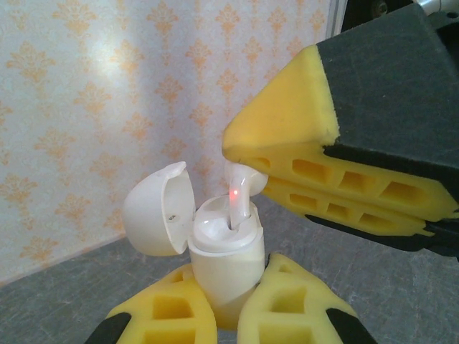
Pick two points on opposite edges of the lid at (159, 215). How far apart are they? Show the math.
Physical size ≈ 2.3 cm
Endpoints: (151, 174), (167, 255)
Apparent size = √((167 − 151)² + (255 − 174)²) = 83 px
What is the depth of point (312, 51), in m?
0.078
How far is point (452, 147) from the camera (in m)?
0.057
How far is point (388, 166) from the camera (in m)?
0.063
